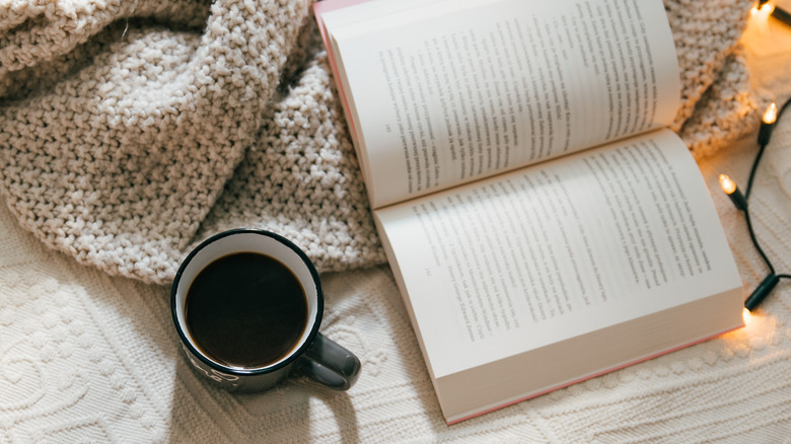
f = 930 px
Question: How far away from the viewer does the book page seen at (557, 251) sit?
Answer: It's about 23.3 inches away.

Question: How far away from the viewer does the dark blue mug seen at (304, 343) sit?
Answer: It's about 20.6 inches away.

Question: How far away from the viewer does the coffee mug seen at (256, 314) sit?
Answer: It's about 21.5 inches away.

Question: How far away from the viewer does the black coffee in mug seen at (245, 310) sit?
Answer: It's about 21.5 inches away.

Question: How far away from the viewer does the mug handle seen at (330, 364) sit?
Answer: It's about 21.1 inches away.

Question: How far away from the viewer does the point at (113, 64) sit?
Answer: It's about 22.4 inches away.

